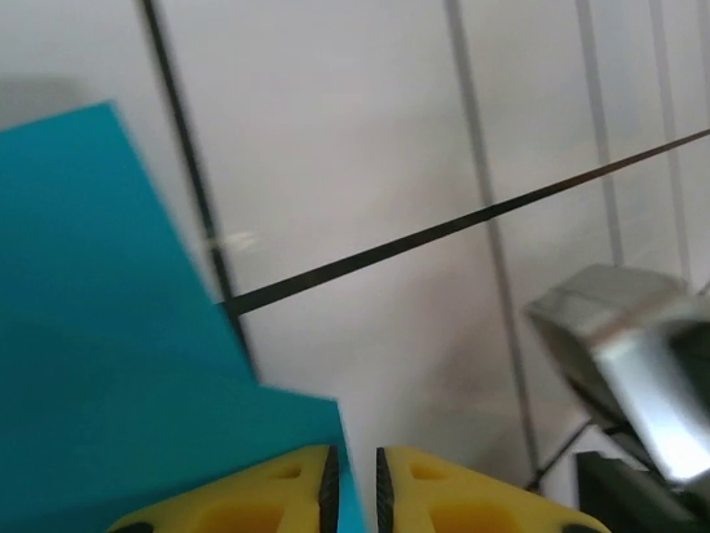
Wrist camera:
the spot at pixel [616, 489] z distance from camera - 14.1 centimeters
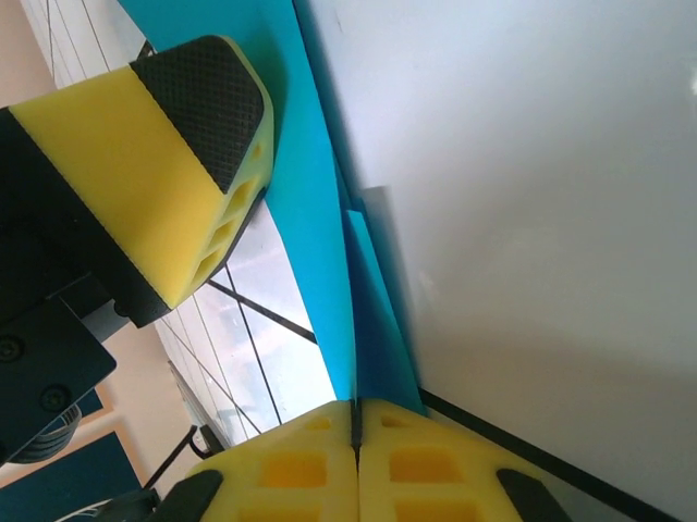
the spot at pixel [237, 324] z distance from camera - 19.9 centimeters
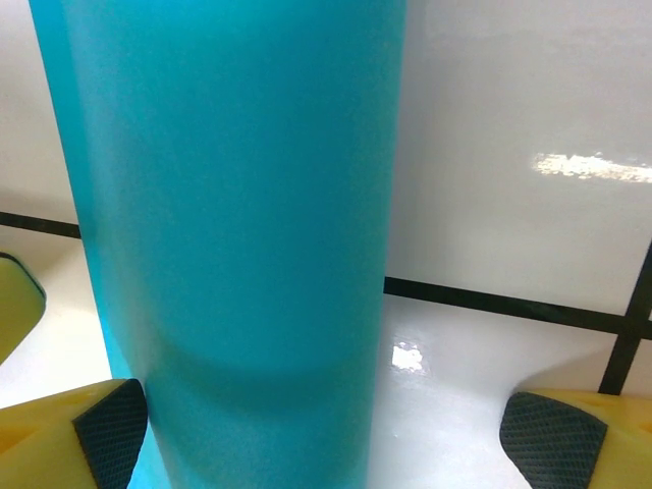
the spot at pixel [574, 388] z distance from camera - 7.9 centimeters
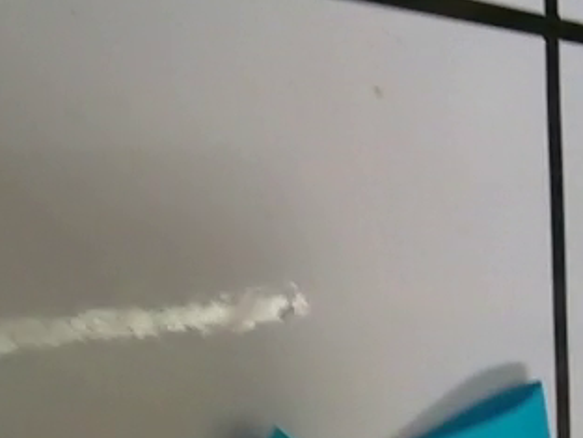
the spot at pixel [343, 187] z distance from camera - 9.9 centimeters
